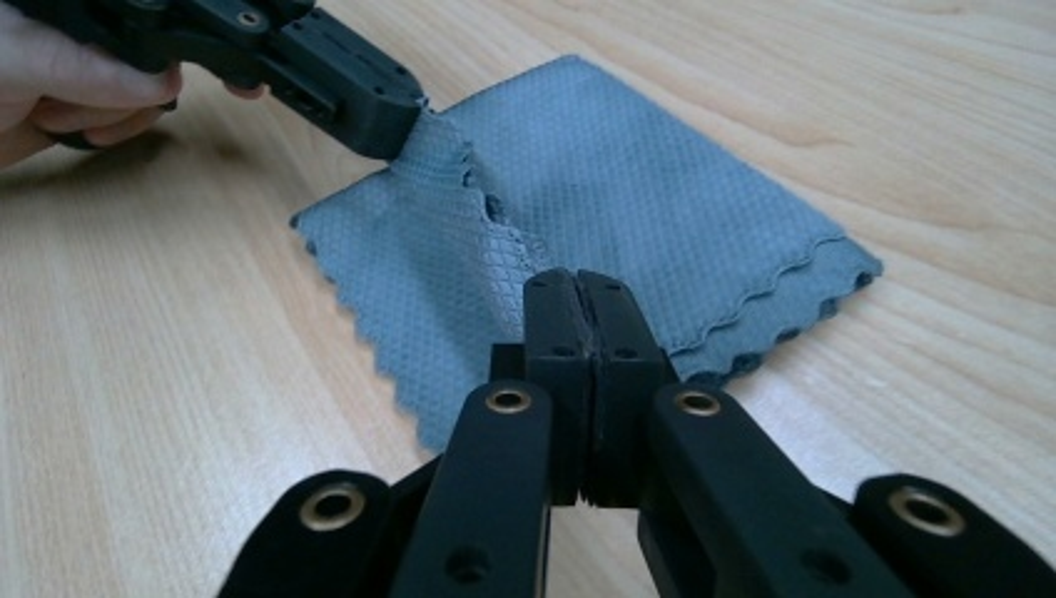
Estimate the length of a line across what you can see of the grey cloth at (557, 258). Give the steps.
Actual size ≈ 12.1 cm
Opposite edges: (377, 365), (731, 157)
Apparent size = √((731 - 377)² + (365 - 157)²) = 411 px
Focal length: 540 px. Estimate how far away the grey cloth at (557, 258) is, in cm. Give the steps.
Distance from the camera = focal length · actual size / apparent size = 540 · 12.1 / 411 = 15.9 cm
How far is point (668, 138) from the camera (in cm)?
17.4
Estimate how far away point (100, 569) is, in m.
0.127
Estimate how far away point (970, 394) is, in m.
0.124
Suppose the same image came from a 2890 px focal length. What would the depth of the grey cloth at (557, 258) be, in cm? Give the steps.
Distance from the camera = focal length · actual size / apparent size = 2890 · 12.1 / 411 = 85.1 cm
